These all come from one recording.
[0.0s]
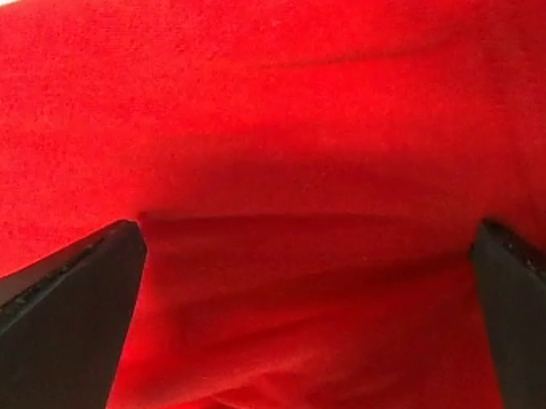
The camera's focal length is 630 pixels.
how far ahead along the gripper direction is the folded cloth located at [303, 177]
0.3 inches
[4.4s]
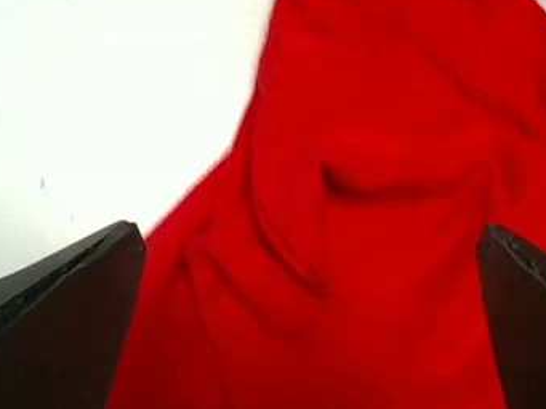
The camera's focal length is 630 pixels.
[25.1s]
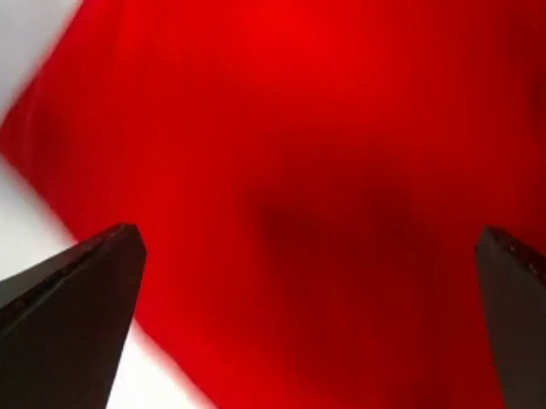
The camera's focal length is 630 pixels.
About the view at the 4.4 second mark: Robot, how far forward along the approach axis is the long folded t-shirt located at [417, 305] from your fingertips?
1.5 inches
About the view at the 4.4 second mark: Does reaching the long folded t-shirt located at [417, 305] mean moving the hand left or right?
right
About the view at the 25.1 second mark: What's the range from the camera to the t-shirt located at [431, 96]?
7.4 inches
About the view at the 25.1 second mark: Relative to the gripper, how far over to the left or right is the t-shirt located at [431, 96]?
1.4 inches to the right
